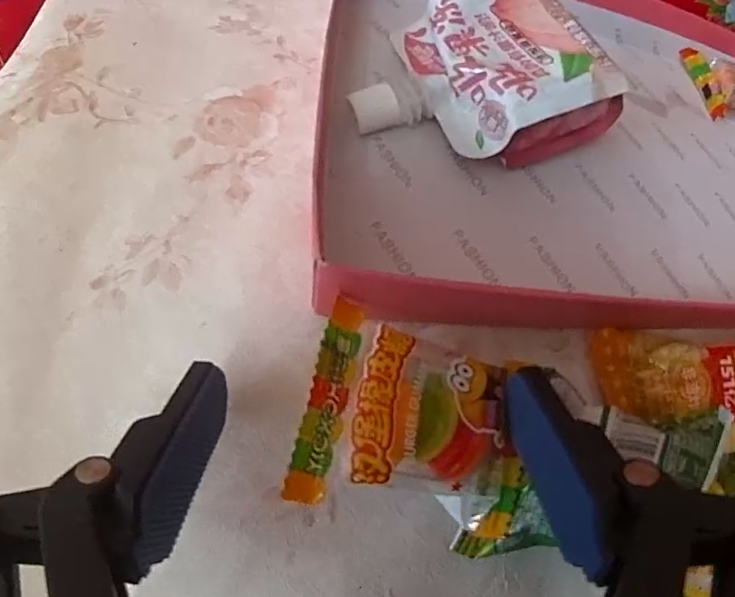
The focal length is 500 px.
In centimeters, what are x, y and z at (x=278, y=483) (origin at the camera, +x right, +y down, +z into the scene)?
(-2.3, 4.9, 12.2)

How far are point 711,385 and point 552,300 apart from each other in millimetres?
66

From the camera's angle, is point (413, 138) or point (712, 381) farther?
point (413, 138)

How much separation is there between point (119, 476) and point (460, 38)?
0.547ft

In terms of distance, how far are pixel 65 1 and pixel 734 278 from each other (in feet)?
1.126

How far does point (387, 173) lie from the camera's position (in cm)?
16.2

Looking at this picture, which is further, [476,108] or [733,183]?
[733,183]

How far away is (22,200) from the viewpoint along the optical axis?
0.461 feet

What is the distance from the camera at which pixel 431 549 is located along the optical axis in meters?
0.119

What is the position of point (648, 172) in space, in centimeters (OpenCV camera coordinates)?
(12.0, -5.1, 18.1)

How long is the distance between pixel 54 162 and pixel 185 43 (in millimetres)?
77

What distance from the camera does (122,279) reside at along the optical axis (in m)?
0.137

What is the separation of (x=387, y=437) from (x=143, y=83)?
0.160m

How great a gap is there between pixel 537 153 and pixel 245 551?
0.157m

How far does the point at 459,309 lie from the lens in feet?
0.429

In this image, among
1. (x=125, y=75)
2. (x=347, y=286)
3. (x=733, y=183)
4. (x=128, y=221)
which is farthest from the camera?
(x=733, y=183)

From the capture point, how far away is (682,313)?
0.125 meters

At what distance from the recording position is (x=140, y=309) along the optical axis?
0.135m

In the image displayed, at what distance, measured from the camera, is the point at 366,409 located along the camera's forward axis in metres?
0.108

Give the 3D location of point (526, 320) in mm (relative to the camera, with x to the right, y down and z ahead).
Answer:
(45, 7, 136)

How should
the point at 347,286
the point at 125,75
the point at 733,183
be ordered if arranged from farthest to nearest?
1. the point at 733,183
2. the point at 125,75
3. the point at 347,286

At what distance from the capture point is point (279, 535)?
0.116m

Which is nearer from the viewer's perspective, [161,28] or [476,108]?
[476,108]
